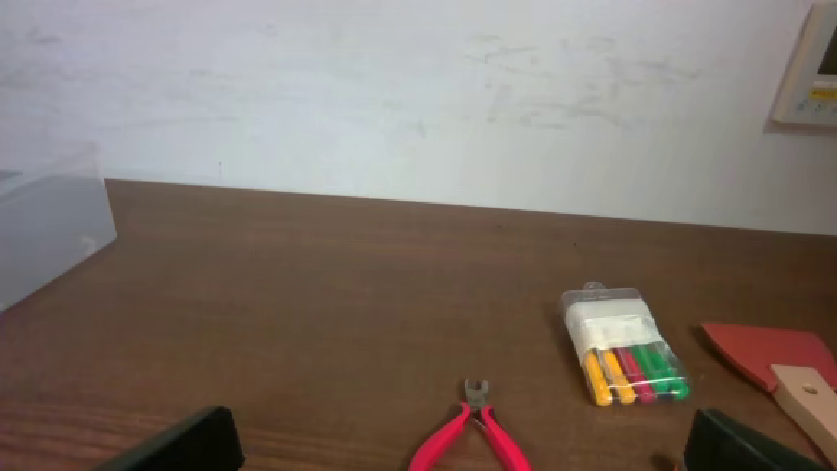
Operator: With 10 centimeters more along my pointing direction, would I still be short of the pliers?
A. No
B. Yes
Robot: B
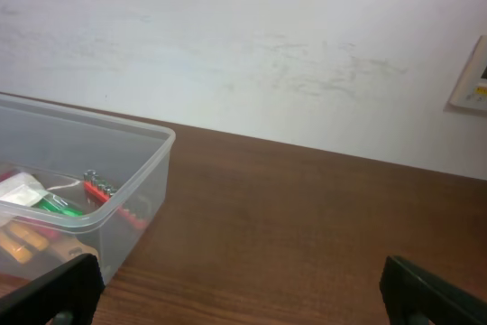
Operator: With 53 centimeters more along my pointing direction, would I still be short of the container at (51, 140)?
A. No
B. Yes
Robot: A
